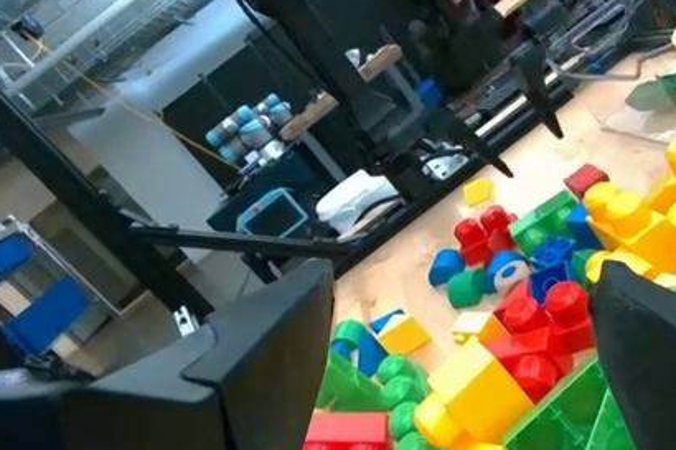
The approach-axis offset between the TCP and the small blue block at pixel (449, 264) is 15.3 inches.
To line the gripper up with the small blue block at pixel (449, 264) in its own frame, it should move 0.8 inches to the right and 8.3 inches down.
